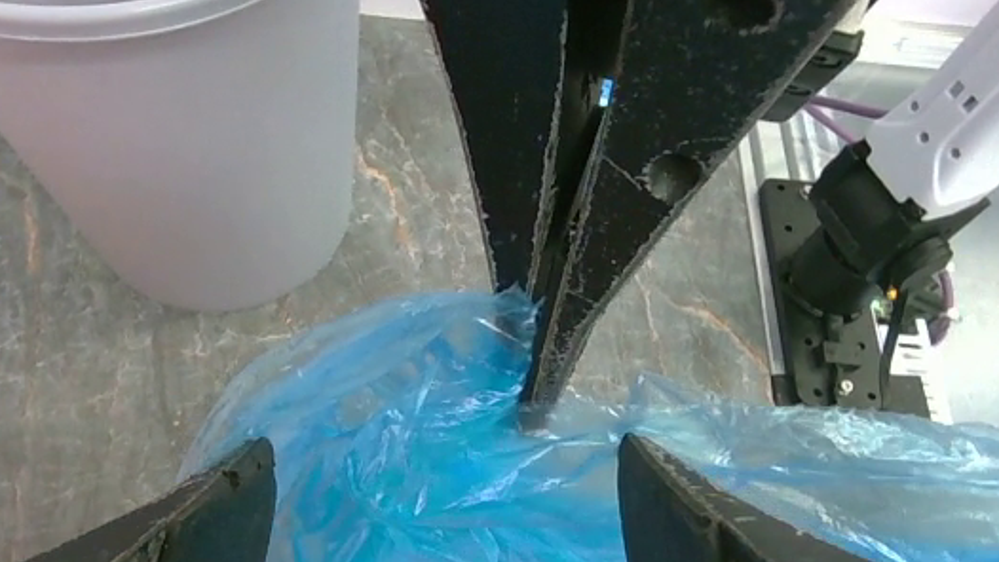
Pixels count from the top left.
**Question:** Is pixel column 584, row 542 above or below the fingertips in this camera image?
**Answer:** below

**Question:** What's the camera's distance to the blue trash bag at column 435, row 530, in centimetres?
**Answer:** 16.1cm

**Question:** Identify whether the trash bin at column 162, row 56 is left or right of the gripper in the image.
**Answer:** left

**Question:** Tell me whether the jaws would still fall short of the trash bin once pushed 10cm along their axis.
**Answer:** yes

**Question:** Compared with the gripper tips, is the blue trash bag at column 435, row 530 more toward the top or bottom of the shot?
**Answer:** bottom

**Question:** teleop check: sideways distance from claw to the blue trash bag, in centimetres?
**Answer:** 0.2cm to the left

